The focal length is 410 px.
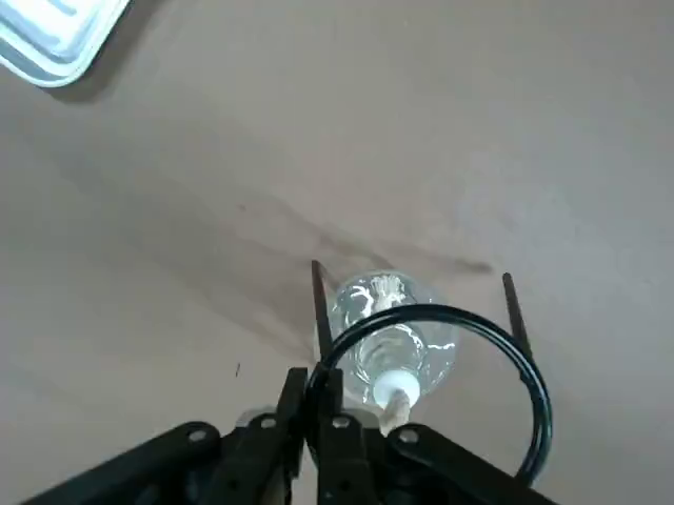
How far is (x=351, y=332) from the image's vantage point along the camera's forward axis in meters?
0.14

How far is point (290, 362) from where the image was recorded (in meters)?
0.27

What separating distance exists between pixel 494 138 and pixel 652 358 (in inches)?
7.19

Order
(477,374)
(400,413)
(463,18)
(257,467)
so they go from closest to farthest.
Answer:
(257,467)
(400,413)
(463,18)
(477,374)

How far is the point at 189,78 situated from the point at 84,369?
20.3cm

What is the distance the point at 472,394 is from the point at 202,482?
0.769 ft

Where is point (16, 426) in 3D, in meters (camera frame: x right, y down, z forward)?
(-0.225, 0.118, 0.284)

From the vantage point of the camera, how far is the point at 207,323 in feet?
0.88

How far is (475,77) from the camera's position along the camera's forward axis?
23.6cm

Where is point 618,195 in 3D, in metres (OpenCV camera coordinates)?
(0.172, -0.039, 0.248)

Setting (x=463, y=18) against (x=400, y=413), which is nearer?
(x=400, y=413)

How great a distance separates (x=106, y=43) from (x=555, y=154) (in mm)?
271

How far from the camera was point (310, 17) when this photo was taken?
0.755 feet

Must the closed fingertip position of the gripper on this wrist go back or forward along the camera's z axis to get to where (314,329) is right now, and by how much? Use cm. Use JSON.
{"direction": "forward", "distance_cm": 11.1}

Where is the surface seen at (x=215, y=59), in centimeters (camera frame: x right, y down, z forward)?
(-7.1, -11.5, 23.5)

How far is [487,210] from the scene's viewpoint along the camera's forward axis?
251 millimetres

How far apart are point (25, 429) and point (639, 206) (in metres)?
0.43

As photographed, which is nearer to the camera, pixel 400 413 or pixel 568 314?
pixel 400 413

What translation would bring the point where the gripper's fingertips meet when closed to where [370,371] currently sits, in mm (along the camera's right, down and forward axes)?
(23, 3, 36)

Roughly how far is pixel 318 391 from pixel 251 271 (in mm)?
139

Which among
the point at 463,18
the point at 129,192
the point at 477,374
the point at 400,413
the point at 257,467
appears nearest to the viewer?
the point at 257,467

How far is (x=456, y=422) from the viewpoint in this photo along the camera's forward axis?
28.0 centimetres

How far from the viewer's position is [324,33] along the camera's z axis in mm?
232

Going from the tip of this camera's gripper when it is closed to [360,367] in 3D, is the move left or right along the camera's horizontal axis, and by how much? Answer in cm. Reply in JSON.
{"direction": "right", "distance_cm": 1.9}

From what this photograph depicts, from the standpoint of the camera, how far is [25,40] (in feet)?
0.76

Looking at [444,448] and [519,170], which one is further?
[519,170]

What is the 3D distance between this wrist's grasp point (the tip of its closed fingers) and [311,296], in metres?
0.11
